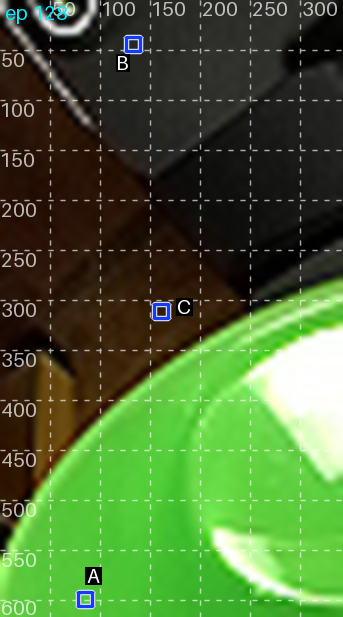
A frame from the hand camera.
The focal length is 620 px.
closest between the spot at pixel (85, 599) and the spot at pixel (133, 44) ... spot at pixel (85, 599)
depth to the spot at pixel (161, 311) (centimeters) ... 107.1
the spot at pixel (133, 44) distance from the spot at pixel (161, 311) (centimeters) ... 54.4
